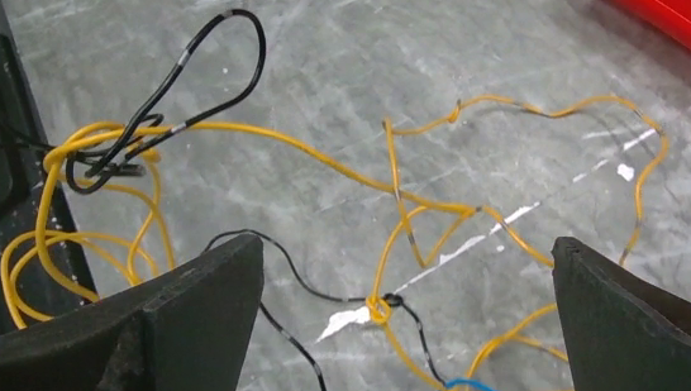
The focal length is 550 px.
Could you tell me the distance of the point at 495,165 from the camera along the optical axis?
0.23 meters

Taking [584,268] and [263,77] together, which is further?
[263,77]

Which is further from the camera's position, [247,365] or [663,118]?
[247,365]

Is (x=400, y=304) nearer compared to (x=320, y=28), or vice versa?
(x=400, y=304)

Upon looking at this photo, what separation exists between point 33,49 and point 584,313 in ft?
1.22

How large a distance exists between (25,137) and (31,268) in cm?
7.9

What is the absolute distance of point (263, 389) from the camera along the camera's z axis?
26.1 cm

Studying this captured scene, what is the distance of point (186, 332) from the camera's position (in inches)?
4.32

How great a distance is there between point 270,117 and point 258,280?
150mm

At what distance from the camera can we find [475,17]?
0.25 m

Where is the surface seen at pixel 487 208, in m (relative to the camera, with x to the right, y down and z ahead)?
(0.062, 0.006, 0.233)

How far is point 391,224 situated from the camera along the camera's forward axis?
250 millimetres

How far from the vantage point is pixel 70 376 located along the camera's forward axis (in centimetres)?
7.7

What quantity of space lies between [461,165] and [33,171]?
0.826ft

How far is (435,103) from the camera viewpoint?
25.2 cm

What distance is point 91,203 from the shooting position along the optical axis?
0.33 metres

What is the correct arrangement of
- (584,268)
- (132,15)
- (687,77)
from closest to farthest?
(584,268) → (687,77) → (132,15)

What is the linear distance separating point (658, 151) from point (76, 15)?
1.119ft

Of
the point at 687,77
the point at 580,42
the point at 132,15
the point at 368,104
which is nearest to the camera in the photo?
the point at 687,77

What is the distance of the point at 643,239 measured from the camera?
20.5cm

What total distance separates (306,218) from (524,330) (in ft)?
0.37

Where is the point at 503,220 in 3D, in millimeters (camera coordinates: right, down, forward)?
(68, 11, 230)

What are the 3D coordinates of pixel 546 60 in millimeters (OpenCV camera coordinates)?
(90, -61, 235)
